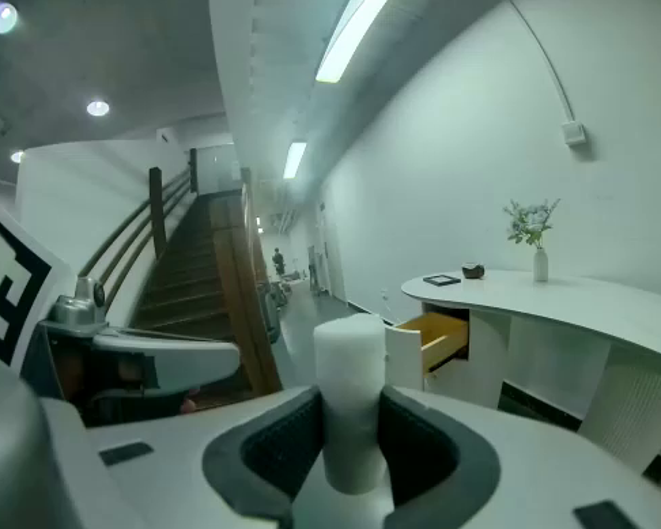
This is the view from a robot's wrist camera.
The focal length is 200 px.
The surface at (x=294, y=371) is farther from the camera than the surface at (x=231, y=284) by 0.626 m.
Looking at the surface at (x=287, y=259) and the surface at (x=313, y=121), the camera sits closer to the surface at (x=313, y=121).
Of the surface at (x=211, y=210) and the surface at (x=260, y=419), the more remote from the camera is the surface at (x=211, y=210).
Between the surface at (x=294, y=371) and the surface at (x=231, y=284), the distance is 1.028 m.
The surface at (x=420, y=419) lies at roughly 0.061 m from the camera.
Taking depth into account, the surface at (x=420, y=419) and the surface at (x=287, y=259) are 4.871 m apart.
